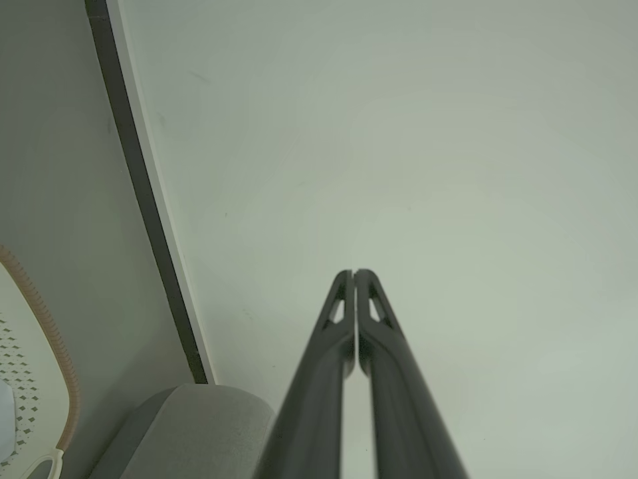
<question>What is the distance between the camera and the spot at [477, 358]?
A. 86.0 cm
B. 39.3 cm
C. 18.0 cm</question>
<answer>A</answer>
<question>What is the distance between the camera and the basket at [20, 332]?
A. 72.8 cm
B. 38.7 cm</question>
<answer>B</answer>
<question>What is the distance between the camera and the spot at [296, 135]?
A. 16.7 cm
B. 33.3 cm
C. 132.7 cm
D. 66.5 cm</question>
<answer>D</answer>
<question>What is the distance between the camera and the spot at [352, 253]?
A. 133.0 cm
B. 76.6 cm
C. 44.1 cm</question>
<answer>B</answer>
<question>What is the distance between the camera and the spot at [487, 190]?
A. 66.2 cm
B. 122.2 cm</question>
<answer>A</answer>
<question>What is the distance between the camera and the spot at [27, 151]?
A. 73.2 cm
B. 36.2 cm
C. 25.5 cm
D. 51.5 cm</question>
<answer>D</answer>
